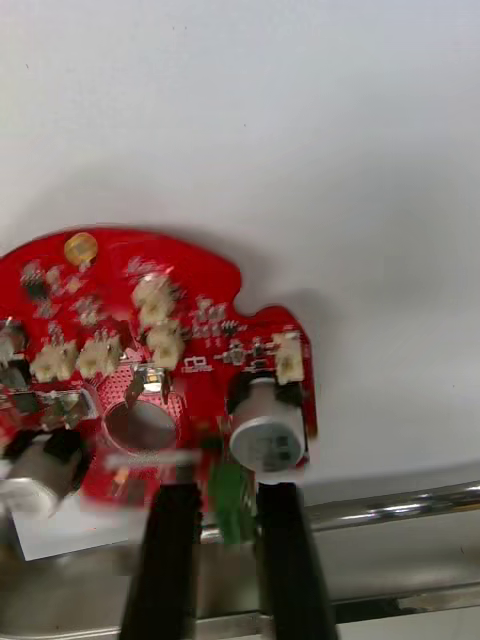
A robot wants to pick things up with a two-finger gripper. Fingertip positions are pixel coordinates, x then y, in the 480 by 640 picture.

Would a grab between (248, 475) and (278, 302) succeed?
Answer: No

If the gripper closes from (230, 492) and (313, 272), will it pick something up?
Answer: No

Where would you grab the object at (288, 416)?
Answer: [[183, 405], [340, 390]]

